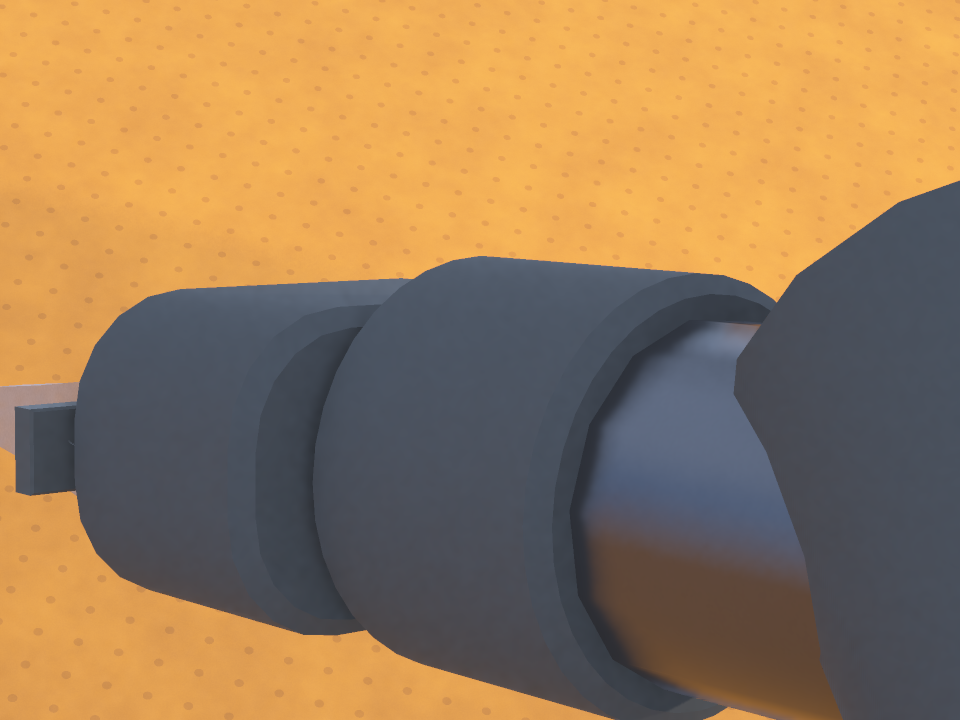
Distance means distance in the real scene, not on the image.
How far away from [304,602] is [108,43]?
1632 millimetres

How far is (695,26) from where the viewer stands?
212.1 centimetres

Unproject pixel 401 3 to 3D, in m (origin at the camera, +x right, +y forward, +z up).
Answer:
(-0.070, 2.065, 0.317)

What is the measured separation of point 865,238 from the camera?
30.4 cm

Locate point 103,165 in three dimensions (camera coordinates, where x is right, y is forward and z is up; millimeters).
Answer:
(-301, 1856, 156)

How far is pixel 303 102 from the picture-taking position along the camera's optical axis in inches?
76.83

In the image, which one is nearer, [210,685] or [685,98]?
[210,685]

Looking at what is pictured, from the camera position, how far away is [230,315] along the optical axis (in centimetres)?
39.0

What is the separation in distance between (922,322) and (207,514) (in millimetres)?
133

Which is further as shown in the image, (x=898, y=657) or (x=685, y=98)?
(x=685, y=98)

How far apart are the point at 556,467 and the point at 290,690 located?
1.24 m

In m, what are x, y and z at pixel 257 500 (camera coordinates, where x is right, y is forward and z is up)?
(-0.036, 0.371, -0.022)

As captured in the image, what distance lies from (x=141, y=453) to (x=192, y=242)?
1441 mm

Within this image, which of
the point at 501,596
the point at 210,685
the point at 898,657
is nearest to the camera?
the point at 898,657

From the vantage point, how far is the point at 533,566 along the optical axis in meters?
0.34

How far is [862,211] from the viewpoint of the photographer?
198.9cm

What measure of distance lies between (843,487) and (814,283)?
0.095 ft

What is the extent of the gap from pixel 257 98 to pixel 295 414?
5.229 feet

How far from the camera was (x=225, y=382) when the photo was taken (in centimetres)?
37.4

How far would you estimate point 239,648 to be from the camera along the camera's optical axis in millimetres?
1566

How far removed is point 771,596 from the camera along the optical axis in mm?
311

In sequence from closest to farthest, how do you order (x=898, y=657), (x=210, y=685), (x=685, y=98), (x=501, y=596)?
(x=898, y=657)
(x=501, y=596)
(x=210, y=685)
(x=685, y=98)

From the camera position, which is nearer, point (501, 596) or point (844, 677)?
point (844, 677)
